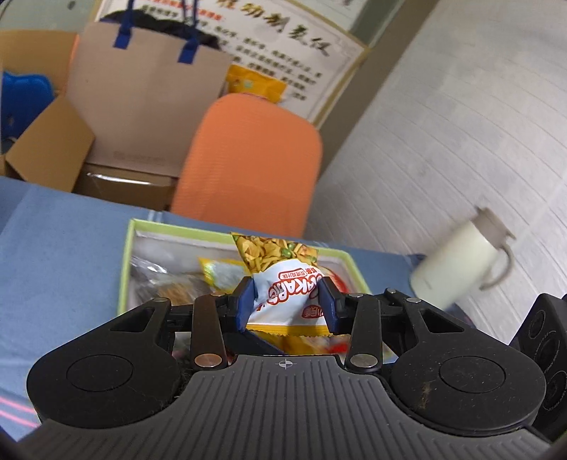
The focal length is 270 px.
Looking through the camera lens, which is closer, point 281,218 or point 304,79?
point 281,218

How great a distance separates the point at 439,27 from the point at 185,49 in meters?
0.908

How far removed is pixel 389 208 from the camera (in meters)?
0.835

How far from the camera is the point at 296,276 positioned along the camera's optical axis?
0.474ft

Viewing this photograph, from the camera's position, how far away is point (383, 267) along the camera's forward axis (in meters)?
0.578

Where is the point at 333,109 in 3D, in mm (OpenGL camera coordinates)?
(180, 456, -990)

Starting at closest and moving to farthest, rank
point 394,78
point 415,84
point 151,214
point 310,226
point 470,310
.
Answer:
point 151,214, point 470,310, point 415,84, point 394,78, point 310,226

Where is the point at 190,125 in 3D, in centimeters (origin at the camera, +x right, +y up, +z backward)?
(-26.2, 25.8, -63.8)

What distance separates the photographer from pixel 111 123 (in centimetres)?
53.1

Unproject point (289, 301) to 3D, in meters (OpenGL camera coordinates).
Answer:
(0.000, -0.044, -0.141)

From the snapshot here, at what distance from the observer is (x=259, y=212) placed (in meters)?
0.702

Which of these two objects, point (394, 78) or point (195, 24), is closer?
point (195, 24)

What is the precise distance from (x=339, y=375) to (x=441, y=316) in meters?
0.049

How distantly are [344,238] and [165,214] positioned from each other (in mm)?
750

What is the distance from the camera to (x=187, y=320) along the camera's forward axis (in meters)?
0.086

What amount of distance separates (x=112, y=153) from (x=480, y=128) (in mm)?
1024

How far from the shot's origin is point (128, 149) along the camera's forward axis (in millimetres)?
597

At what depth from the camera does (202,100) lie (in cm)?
61.3

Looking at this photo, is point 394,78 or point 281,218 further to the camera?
point 394,78

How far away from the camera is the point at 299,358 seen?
6.2 cm

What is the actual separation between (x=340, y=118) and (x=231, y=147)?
60.0 centimetres

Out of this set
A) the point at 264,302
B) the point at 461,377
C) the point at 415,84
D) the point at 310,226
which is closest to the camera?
the point at 461,377

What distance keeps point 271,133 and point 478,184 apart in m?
0.570
